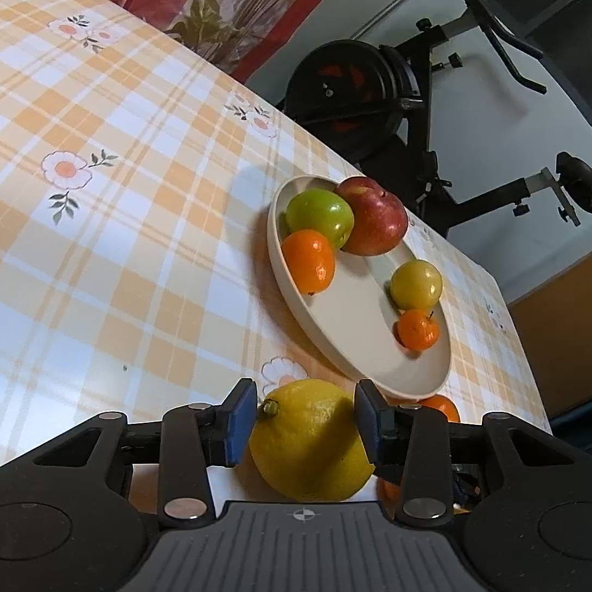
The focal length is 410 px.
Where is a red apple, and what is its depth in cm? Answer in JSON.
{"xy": [381, 215], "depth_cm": 30.2}
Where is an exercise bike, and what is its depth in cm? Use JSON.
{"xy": [350, 93], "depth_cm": 127.2}
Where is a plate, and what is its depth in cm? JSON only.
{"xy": [350, 318], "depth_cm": 29.6}
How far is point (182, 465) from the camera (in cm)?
7.4
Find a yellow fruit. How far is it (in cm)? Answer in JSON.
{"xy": [417, 281], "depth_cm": 33.4}
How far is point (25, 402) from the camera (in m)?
0.12
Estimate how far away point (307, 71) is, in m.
1.35
